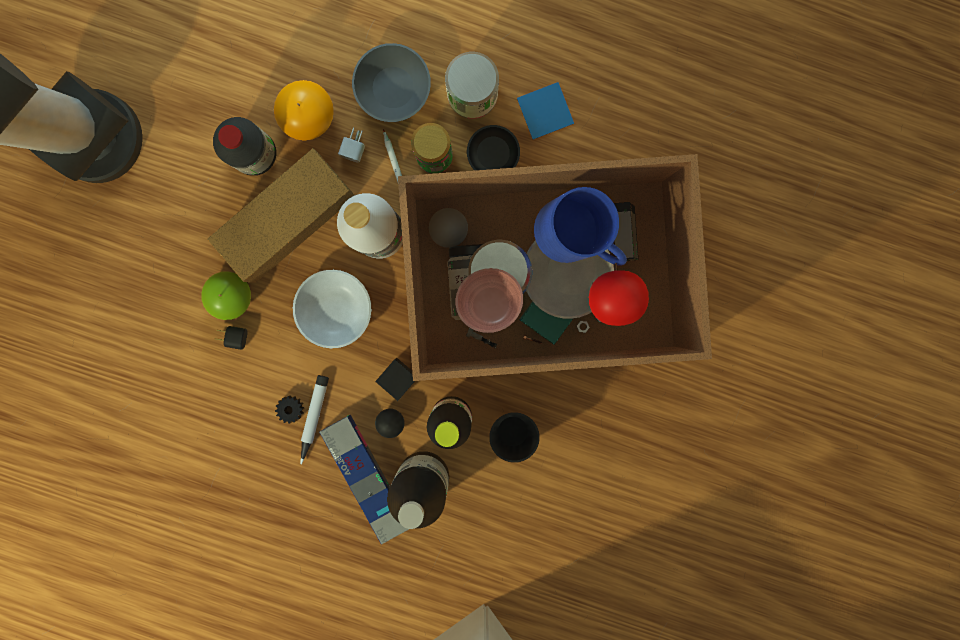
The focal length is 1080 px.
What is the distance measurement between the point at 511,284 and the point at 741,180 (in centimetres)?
40.3

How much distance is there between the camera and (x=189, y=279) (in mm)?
1586

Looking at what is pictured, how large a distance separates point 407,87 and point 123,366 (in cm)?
58.5

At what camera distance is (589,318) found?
1584 mm

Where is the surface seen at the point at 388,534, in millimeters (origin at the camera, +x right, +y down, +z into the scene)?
(-132, 309, 1554)

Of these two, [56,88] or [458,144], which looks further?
[458,144]

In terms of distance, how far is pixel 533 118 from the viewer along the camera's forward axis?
158.1cm

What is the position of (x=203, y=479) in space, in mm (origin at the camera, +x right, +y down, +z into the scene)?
(-407, 235, 1589)

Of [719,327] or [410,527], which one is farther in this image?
[719,327]

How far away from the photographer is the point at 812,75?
1583mm

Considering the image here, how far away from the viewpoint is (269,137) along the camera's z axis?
1559 millimetres

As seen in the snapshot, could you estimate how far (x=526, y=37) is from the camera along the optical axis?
1582 mm

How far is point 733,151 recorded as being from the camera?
62.37 inches

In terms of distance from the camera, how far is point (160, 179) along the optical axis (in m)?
1.584

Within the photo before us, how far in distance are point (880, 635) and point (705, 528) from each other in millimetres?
303

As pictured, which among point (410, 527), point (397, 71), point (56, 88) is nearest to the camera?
point (410, 527)

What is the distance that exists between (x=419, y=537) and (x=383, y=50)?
0.712 m
